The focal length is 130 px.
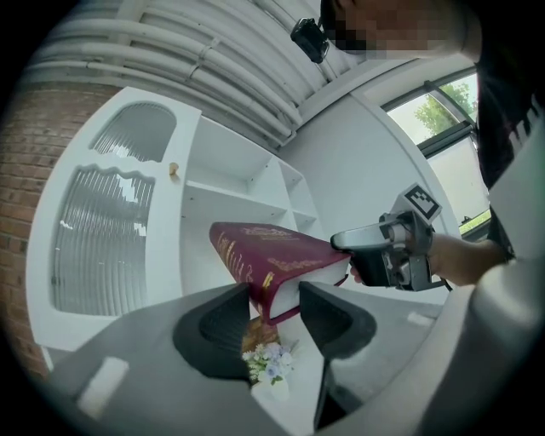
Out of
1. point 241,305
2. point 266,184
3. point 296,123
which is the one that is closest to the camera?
point 241,305

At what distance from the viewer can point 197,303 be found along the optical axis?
0.064 metres

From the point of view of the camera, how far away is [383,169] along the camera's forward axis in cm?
70.8

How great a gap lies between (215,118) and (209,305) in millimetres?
1300

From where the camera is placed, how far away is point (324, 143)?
1053 mm

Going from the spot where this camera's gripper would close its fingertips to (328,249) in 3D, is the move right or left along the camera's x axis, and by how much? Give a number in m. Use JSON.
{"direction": "right", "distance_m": 0.059}

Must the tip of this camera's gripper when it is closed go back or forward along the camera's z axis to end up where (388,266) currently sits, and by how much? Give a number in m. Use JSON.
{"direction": "forward", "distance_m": 0.047}

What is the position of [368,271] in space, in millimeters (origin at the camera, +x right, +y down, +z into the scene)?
(153, 85, 171)

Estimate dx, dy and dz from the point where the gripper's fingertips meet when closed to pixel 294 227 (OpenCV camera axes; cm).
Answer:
(7.5, -1.6, 39.8)

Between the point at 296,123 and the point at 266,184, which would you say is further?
the point at 296,123

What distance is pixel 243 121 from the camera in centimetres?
102.0

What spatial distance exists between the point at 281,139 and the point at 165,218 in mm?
1311

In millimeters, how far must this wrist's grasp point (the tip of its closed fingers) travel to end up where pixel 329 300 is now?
48

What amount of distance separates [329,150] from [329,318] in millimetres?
1255

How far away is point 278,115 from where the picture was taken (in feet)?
3.937

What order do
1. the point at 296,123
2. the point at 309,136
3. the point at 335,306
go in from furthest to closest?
the point at 309,136 → the point at 296,123 → the point at 335,306

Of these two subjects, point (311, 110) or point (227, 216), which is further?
point (311, 110)

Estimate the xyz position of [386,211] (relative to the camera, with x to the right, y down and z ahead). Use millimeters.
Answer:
(737, -46, 682)

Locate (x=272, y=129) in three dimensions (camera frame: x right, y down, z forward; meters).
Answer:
(-0.006, -0.864, 1.103)

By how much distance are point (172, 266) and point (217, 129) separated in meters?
0.504

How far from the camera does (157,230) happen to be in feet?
0.568

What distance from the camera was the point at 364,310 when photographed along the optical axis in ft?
0.174

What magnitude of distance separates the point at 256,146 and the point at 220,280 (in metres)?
0.600

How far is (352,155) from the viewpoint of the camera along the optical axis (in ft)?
2.849

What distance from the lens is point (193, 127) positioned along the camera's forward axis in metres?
0.300

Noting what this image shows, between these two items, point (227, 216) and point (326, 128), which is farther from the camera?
point (326, 128)

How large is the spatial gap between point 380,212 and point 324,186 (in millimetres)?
473
